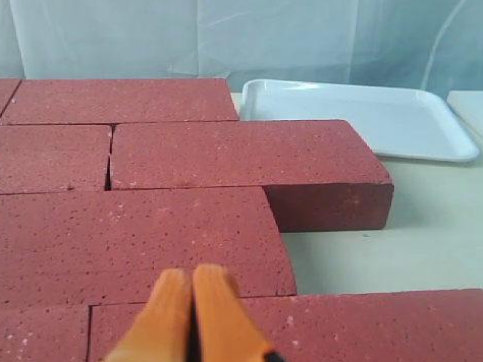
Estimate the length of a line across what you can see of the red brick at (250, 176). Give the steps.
True span ≈ 23.1 cm
Endpoints: (111, 176), (388, 176)
Span in pixels = 388 − 111 = 277 px
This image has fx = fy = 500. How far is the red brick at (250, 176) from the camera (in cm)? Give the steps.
Depth = focal length × true span ÷ span in pixels = 500 × 23.1 ÷ 277 = 41.7 cm
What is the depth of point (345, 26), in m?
0.717
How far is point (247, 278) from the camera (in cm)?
31.1
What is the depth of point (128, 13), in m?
0.683
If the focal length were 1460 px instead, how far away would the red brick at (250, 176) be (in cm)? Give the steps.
Depth = focal length × true span ÷ span in pixels = 1460 × 23.1 ÷ 277 = 121.8 cm
